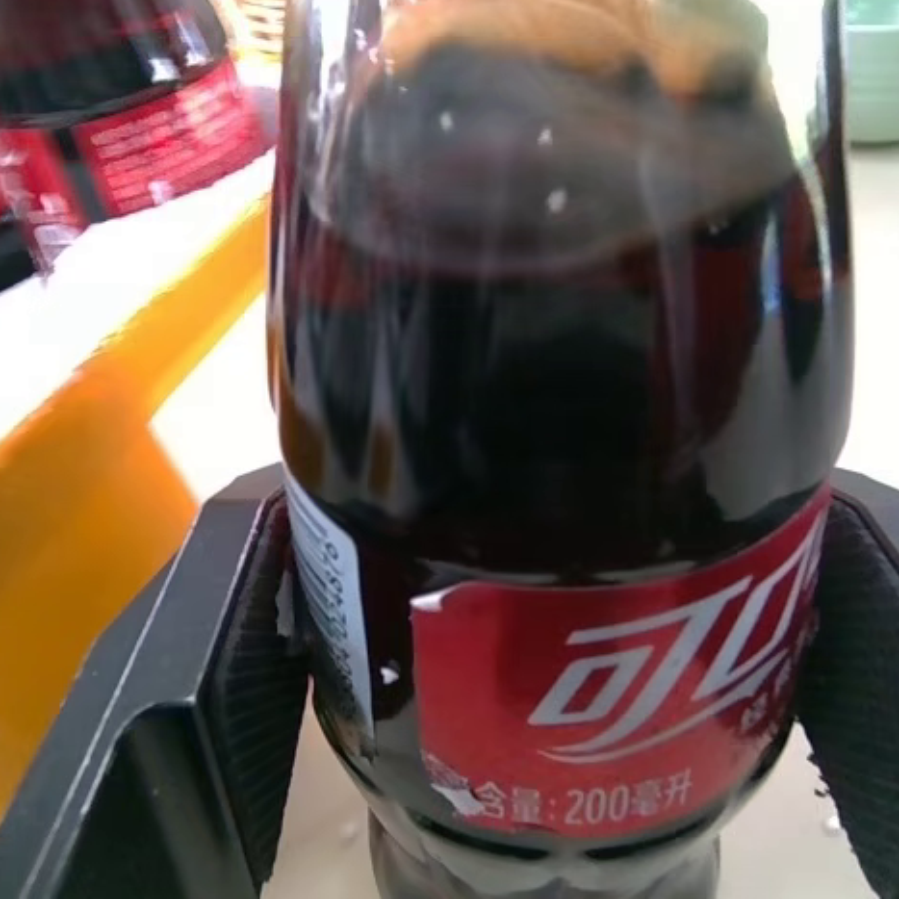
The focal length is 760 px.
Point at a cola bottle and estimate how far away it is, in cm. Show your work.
Pixel: (520, 611)
Edge pixels: (282, 436), (844, 436)
Span in pixels = 844 - 282 = 562 px
True span ≈ 4.5 cm
Depth = focal length * true span / span in pixels = 760 * 4.5 / 562 = 6.1 cm
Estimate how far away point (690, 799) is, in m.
0.066
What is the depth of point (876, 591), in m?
0.066
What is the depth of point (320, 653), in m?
0.069
